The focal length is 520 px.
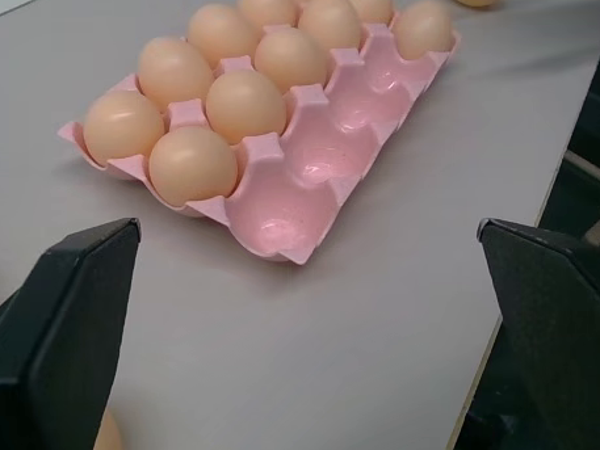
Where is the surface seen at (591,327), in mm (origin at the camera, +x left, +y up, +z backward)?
(-40, -14, -74)

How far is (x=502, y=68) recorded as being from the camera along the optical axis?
0.371 metres

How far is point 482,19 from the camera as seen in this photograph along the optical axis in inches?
16.39

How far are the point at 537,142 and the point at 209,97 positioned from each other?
201mm

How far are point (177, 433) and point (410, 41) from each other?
25.9 centimetres

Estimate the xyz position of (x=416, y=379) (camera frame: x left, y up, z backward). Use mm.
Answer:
(-46, -61, -210)

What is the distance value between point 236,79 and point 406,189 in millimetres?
107

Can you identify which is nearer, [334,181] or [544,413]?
[544,413]

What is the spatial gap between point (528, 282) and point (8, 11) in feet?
1.295

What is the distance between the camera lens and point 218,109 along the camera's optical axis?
24.3cm

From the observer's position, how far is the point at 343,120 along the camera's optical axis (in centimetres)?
29.0

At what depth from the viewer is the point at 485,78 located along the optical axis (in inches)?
14.24

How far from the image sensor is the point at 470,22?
1.349ft

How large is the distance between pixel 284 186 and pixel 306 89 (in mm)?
57

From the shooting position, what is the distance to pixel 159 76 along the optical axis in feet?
0.840

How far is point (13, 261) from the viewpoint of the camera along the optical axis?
219 mm

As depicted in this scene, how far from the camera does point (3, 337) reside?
6.1 cm

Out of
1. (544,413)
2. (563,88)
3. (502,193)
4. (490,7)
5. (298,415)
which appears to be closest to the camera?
(544,413)

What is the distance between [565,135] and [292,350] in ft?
0.758

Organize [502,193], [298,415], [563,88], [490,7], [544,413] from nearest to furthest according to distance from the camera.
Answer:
[544,413]
[298,415]
[502,193]
[563,88]
[490,7]

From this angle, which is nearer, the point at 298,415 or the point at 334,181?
the point at 298,415

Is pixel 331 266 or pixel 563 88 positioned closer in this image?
pixel 331 266

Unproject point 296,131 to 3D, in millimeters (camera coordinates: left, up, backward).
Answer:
(2, 47, -260)
